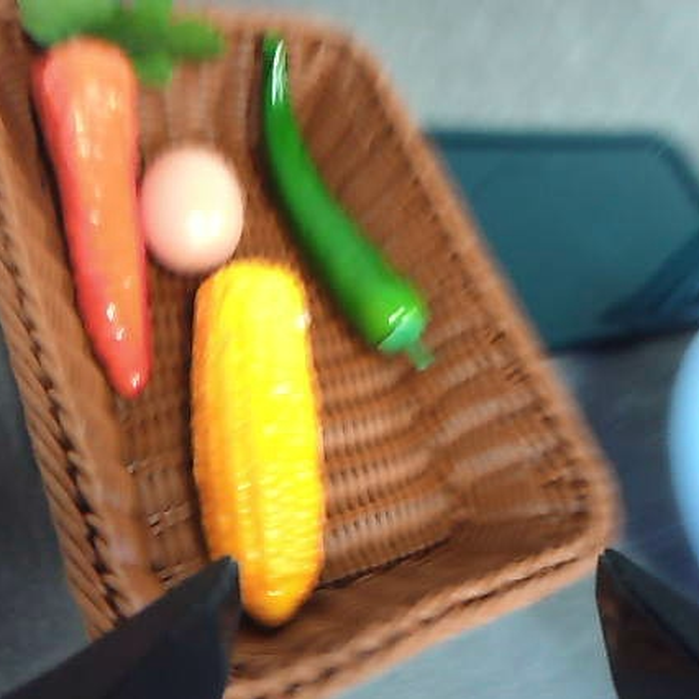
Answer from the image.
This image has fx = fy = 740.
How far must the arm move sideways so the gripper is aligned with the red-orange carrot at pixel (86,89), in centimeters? left: 12.8
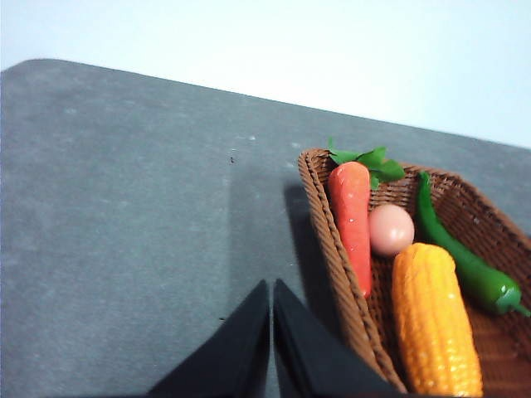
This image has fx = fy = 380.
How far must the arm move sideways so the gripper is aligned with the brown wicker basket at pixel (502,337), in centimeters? right: 17.8
